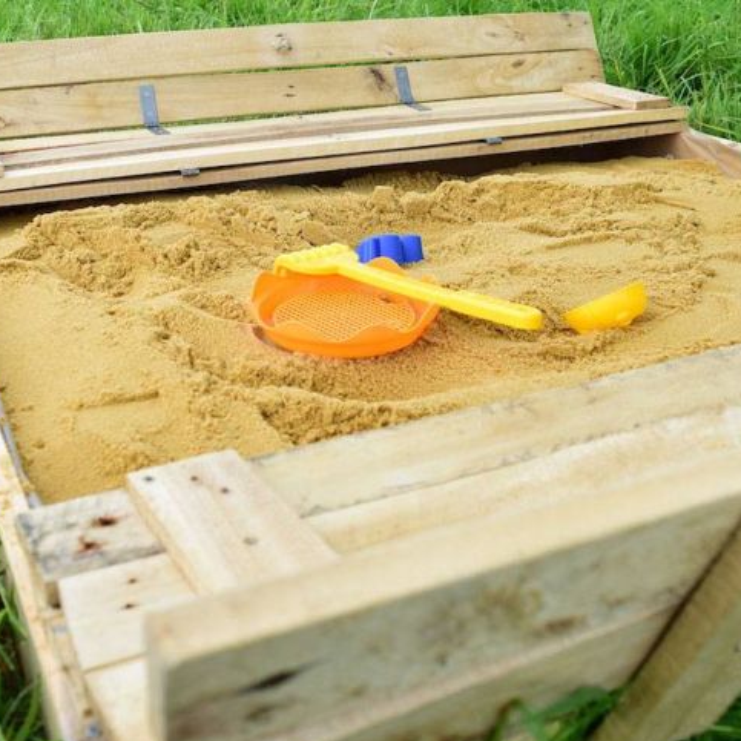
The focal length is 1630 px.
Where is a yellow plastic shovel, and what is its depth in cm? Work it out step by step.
Pixel: (408, 286)
Endpoints: (276, 258), (540, 322)
Span in the image = sqrt((540 - 276)^2 + (322 - 258)^2) = 272 px
Real span ≈ 31.2 cm
Depth = focal length * real span / span in the image = 1630 * 31.2 / 272 = 187.0 cm
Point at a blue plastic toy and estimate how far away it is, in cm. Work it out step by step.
Pixel: (391, 249)
Endpoints: (356, 247), (422, 249)
Span in the image = sqrt((422 - 356)^2 + (249 - 247)^2) = 66 px
Real span ≈ 8.4 cm
Depth = focal length * real span / span in the image = 1630 * 8.4 / 66 = 207.5 cm
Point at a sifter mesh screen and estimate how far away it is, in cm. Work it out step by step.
Pixel: (344, 313)
Endpoints: (273, 312), (414, 315)
Span in the image = sqrt((414 - 273)^2 + (315 - 312)^2) = 141 px
Real span ≈ 16.7 cm
Depth = focal length * real span / span in the image = 1630 * 16.7 / 141 = 193.1 cm
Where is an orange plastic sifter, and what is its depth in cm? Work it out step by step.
Pixel: (338, 313)
Endpoints: (253, 307), (431, 321)
Span in the image = sqrt((431 - 253)^2 + (321 - 307)^2) = 179 px
Real span ≈ 21.1 cm
Depth = focal length * real span / span in the image = 1630 * 21.1 / 179 = 192.1 cm
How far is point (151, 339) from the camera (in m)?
1.84
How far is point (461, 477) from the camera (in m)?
1.48
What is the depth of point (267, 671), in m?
1.18
